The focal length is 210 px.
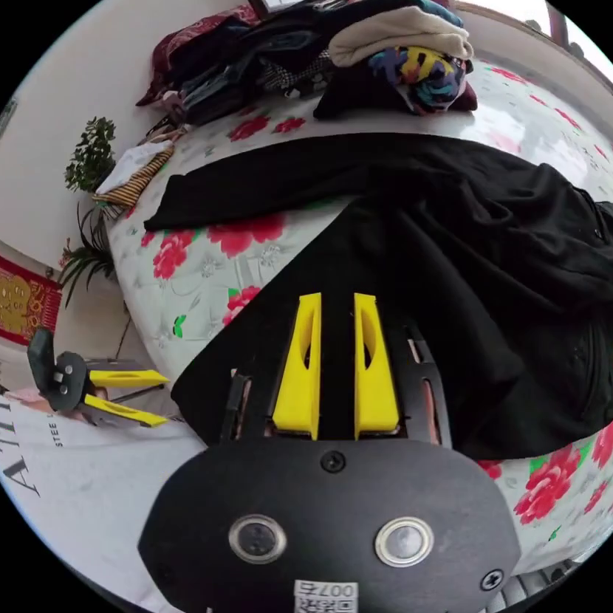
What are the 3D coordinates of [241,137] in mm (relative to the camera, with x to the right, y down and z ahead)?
(-197, -480, 461)

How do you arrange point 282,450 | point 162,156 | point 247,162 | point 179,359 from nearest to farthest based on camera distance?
point 282,450, point 179,359, point 247,162, point 162,156

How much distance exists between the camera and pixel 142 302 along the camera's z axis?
14.66 inches

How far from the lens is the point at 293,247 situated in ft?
0.922

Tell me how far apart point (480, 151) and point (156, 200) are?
85.3 cm

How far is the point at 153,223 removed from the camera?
434mm

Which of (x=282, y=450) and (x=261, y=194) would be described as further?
(x=261, y=194)

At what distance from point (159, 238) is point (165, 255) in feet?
0.290

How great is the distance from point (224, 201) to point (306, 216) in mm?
192

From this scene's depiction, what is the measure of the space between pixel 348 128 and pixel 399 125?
110 mm

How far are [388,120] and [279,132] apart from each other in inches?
10.36

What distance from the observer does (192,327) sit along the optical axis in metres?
0.303

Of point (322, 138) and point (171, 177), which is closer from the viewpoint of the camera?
point (322, 138)

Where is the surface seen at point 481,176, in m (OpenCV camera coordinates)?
(0.263, -0.198, 0.205)

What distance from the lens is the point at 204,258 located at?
1.117 ft

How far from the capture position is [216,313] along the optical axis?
0.966ft

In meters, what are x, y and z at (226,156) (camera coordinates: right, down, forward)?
(-0.224, -0.396, 0.447)

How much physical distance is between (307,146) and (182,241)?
0.319m

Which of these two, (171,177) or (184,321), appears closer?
(184,321)

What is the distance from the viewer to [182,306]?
32.5 cm

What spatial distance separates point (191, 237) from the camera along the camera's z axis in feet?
1.233

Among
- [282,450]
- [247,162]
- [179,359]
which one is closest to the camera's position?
[282,450]

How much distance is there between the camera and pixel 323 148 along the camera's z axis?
0.316 meters
